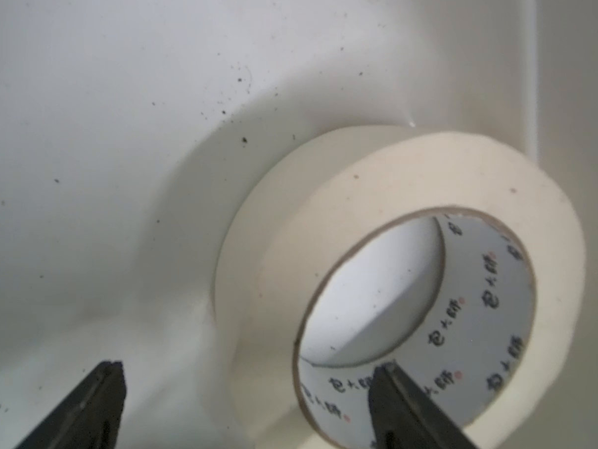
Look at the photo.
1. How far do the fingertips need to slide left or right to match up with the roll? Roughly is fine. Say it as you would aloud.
Right one inch.
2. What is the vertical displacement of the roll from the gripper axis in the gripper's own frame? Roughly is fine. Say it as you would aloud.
Up two inches.
